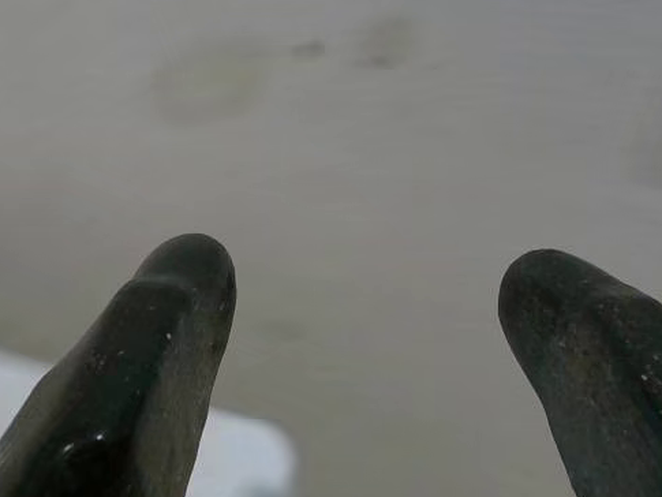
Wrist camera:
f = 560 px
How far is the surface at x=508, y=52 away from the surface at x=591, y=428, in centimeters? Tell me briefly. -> The real-world distance between the surface at x=508, y=52 and the surface at x=591, y=428 is approximately 22.4 cm.
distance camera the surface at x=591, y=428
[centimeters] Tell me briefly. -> In this image, the depth of the surface at x=591, y=428 is roughly 7.5 cm.
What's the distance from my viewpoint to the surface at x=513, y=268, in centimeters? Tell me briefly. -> The estimated depth of the surface at x=513, y=268 from the camera is 10.2 cm.
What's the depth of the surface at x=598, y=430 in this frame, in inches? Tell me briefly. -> The camera sees the surface at x=598, y=430 at a depth of 2.9 in.
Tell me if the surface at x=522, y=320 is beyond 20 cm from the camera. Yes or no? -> no
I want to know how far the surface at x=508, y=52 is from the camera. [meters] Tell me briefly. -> From the viewpoint of this photo, the surface at x=508, y=52 is 0.259 m away.
